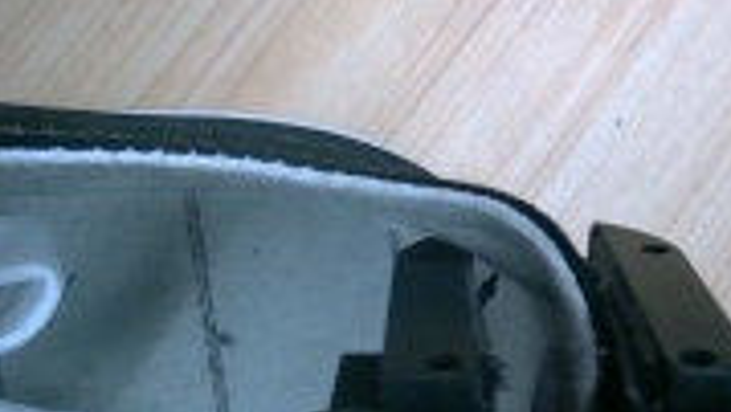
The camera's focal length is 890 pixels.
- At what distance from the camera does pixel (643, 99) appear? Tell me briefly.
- The depth of pixel (643, 99) is 0.166 metres.
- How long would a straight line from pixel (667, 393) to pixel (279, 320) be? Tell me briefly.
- As the crow flies, pixel (667, 393) to pixel (279, 320) is 0.083 metres.
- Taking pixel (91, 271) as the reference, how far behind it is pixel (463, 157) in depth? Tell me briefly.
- Pixel (463, 157) sits deeper in the scene than pixel (91, 271), by 0.024 metres.
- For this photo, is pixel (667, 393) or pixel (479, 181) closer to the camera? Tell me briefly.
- Out of pixel (667, 393) and pixel (479, 181), closest to the camera is pixel (667, 393).
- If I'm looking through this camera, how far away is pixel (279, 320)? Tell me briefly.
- From where the picture was taken, pixel (279, 320) is about 0.148 metres away.
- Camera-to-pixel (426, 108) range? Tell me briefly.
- The distance from the camera to pixel (426, 108) is 0.157 metres.
